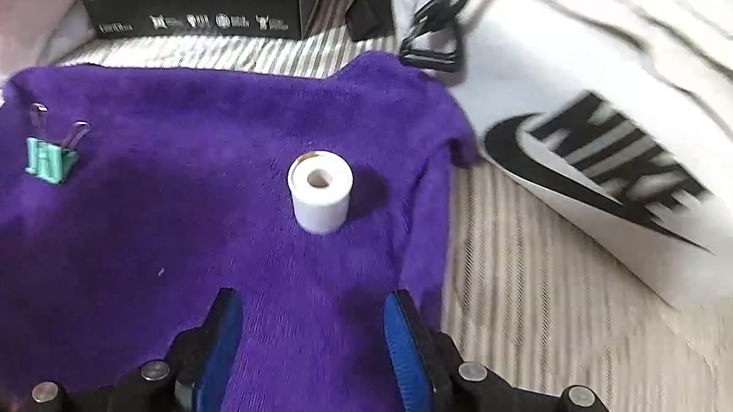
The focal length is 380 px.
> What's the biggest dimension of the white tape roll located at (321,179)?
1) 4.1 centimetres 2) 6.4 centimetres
1
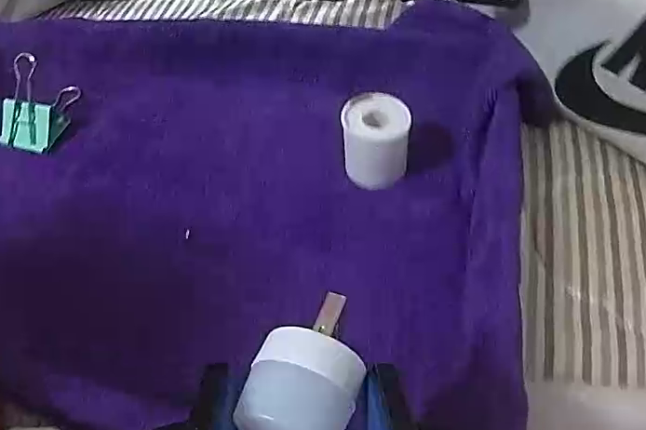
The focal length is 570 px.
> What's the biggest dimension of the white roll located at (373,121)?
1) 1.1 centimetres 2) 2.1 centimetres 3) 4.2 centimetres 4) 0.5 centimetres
3
